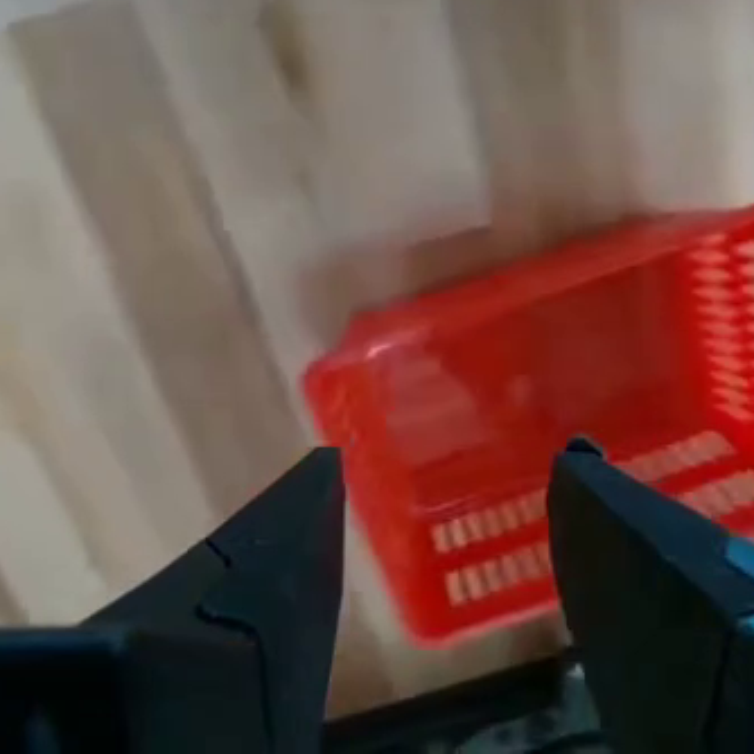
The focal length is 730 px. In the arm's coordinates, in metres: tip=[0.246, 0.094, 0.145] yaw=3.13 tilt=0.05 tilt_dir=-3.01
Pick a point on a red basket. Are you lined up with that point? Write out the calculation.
Red basket: at (583, 402)
Spot straight below the gripper: (386, 250)
Error right in the picture ≈ 0.077 m
Error up in the picture ≈ -0.061 m
Picture right, in the arm's axes = (cos(yaw), sin(yaw)) = (cos(3.13), sin(3.13)) = (-1.000, 0.012)
Picture up, in the arm's axes = (-sin(yaw), cos(yaw)) = (-0.012, -1.000)
Move = error right · picture right + error up · picture up = 0.077 · (-1.000, 0.012) + (-0.061) · (-0.012, -1.000) = (-0.076, 0.062) m
Target = tip + move = (0.246, 0.094) + (-0.076, 0.062) = (0.170, 0.156) m
Distance to move = √((-0.076)² + 0.062²) = 0.098 m
Lined up (within 0.02 m)? 0.098 ≥ 0.02, so no
